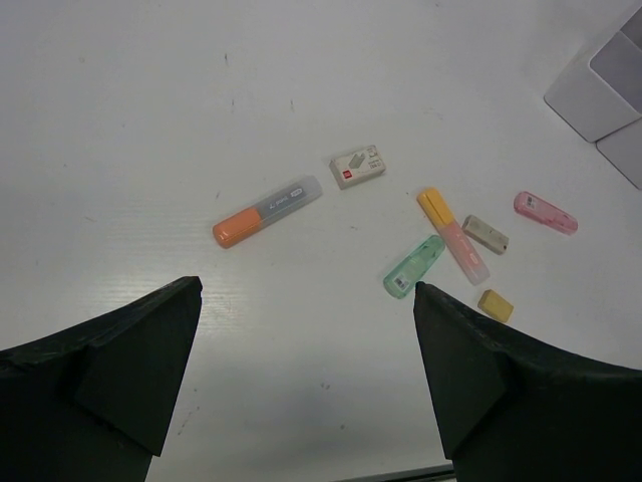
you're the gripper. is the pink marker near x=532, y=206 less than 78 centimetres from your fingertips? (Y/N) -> Y
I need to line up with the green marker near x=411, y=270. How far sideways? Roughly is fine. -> Right 10 centimetres
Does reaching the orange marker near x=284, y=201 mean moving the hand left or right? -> Left
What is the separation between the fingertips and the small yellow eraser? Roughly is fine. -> About 34 centimetres
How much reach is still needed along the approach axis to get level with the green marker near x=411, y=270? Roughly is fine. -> About 16 centimetres
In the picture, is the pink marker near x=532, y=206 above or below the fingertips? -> Above
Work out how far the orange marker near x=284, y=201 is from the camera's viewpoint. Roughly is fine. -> About 39 centimetres
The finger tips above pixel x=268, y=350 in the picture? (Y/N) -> Y
